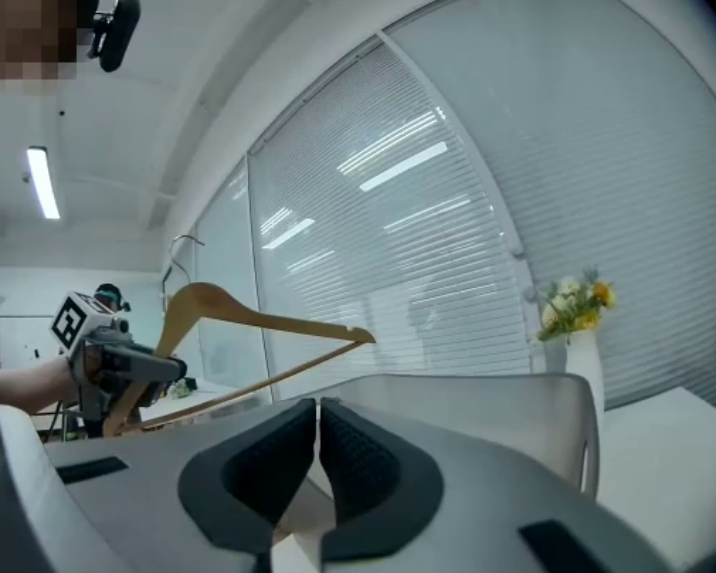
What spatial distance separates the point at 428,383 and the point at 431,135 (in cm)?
73.5

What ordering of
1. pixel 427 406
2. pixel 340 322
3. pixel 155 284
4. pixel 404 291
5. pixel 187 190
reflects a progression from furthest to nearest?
1. pixel 155 284
2. pixel 187 190
3. pixel 340 322
4. pixel 404 291
5. pixel 427 406

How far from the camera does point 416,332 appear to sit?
65.0cm

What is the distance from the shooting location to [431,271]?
0.636 m

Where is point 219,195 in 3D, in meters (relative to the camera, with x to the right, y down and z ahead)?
(-1.166, -0.809, 1.521)

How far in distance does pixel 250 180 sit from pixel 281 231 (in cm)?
57.2

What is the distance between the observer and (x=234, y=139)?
54.78 inches

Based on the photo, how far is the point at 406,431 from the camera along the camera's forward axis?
0.237 ft

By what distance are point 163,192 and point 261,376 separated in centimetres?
339.5

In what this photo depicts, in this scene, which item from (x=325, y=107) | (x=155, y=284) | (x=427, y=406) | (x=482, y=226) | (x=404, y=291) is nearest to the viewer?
(x=427, y=406)

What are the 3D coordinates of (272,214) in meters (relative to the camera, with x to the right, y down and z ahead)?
(-0.447, -0.391, 1.059)

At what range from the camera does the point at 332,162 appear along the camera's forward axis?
0.857 meters

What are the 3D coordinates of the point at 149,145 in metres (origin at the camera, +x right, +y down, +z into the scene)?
(-2.424, -1.780, 1.571)

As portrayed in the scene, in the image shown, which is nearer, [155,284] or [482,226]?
[482,226]

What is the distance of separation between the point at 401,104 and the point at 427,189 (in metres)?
0.393

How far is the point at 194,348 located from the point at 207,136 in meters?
2.415

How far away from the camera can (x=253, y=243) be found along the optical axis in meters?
1.130

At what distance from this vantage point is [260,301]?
3.521 feet

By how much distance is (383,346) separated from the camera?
27.71 inches

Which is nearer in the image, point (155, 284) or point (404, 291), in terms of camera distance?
point (404, 291)

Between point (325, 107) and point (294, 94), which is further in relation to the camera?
point (294, 94)

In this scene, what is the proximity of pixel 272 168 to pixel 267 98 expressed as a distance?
2.304 feet

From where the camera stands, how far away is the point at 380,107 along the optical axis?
740 millimetres
